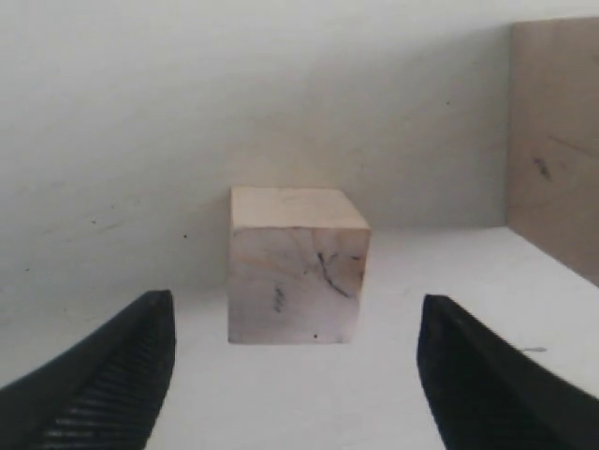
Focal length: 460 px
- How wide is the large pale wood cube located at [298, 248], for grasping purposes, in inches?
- The large pale wood cube located at [298, 248]: about 1.6 in.
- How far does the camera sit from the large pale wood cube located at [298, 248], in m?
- Close to 0.132 m.
